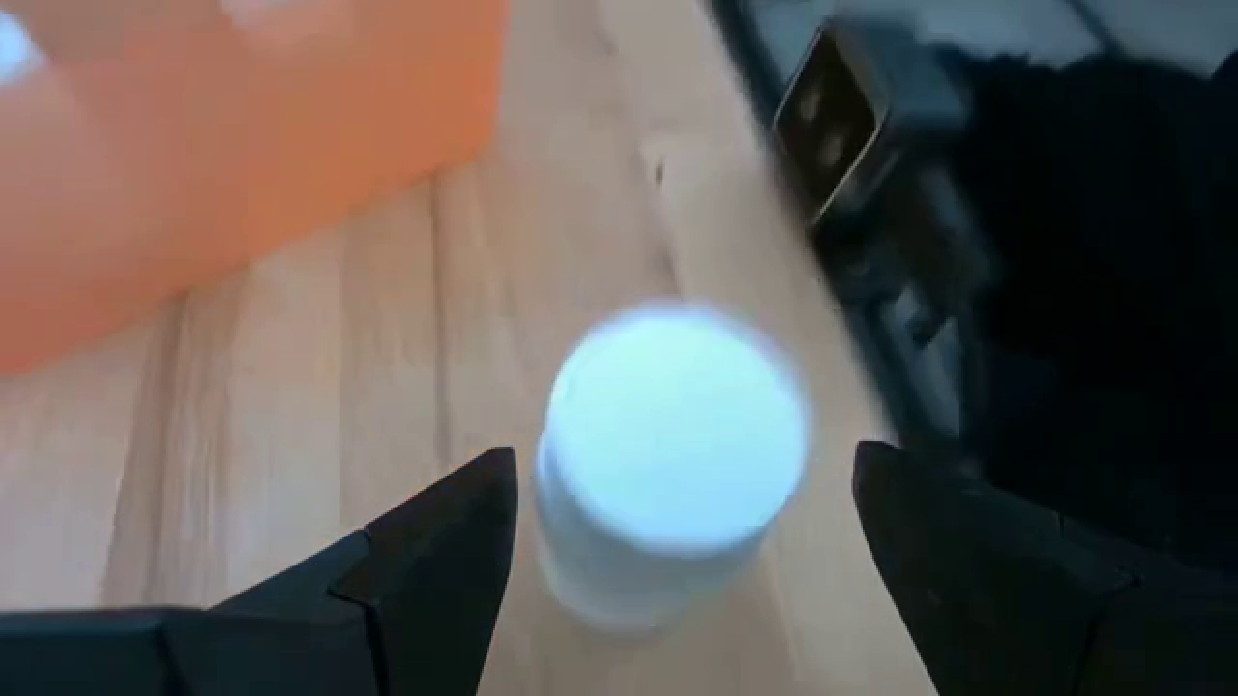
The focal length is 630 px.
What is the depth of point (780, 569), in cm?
14.3
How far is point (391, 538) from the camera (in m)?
0.07
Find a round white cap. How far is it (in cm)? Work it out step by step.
Pixel: (677, 422)
Edge pixels: (561, 371), (796, 488)
Apparent size = √((796 - 561)² + (488 - 371)²) = 263 px
Actual size ≈ 3.5 cm
Distance = focal length × actual size / apparent size = 630 × 3.5 / 263 = 8.4 cm
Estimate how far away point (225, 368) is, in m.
0.15
